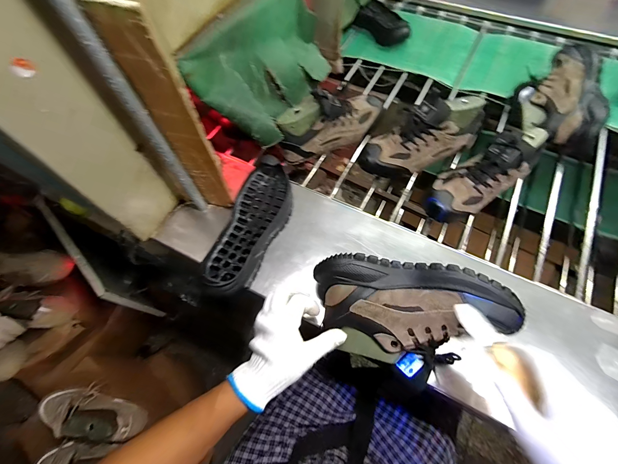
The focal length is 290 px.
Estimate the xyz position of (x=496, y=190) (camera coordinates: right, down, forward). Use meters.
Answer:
(0.356, -0.078, 0.547)

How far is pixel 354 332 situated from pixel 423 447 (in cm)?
28.8

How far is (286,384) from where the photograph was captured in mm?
381

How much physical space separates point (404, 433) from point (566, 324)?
1.082 ft

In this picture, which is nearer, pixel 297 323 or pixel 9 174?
pixel 297 323

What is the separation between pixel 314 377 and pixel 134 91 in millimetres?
563

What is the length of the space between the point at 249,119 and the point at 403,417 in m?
0.65

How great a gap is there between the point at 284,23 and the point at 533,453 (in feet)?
2.63

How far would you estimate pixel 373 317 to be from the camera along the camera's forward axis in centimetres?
40.6

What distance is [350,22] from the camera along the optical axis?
0.86 metres

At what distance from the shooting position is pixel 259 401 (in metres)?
0.37

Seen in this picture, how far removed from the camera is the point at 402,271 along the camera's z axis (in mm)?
420

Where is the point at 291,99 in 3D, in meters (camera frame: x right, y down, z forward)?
(-0.040, -0.303, 0.659)

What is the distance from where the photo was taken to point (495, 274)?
0.52 meters

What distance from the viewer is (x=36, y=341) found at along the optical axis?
29.95 inches

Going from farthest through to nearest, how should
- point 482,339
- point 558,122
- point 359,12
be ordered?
point 359,12 > point 558,122 > point 482,339

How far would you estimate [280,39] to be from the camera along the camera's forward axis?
62.3cm

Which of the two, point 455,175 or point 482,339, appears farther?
point 455,175

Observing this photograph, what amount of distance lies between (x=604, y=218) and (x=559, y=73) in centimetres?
54.0

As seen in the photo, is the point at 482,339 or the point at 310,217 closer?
the point at 482,339

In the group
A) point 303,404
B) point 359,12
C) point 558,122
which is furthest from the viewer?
point 359,12

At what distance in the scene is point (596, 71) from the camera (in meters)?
0.63

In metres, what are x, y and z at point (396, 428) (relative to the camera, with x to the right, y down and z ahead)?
(0.161, 0.361, 0.530)
